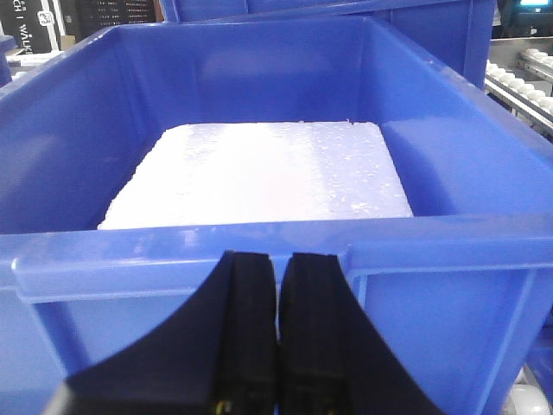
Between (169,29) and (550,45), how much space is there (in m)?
0.92

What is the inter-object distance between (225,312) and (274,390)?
0.02 metres

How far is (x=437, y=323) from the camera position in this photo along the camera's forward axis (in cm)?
19.9

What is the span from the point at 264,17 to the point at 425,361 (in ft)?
1.55

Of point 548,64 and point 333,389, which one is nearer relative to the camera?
point 333,389

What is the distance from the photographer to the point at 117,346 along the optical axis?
194 millimetres

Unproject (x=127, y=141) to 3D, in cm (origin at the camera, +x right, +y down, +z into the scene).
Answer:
(-17.8, -6.0, 54.7)

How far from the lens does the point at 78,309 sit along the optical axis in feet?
0.58

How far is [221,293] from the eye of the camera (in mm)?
95

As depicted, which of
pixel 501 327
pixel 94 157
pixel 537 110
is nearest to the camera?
pixel 501 327

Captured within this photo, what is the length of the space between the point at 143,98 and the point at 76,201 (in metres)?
0.25

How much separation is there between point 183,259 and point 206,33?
48.0 centimetres

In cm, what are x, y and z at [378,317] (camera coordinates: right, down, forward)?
(5.0, 5.8, 19.2)

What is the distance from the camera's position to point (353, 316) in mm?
92

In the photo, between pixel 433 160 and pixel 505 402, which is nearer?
pixel 505 402

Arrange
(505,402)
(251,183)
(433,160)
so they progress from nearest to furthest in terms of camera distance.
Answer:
(505,402) → (433,160) → (251,183)

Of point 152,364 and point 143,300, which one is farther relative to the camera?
point 143,300

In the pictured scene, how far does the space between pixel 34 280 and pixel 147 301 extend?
0.139ft

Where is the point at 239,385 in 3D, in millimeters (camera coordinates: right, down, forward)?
(-5, 33, 73)

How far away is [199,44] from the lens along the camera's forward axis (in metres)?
0.57

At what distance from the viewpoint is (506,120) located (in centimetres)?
24.3

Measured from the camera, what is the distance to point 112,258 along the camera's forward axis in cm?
15.1

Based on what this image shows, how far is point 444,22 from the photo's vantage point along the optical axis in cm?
56.3
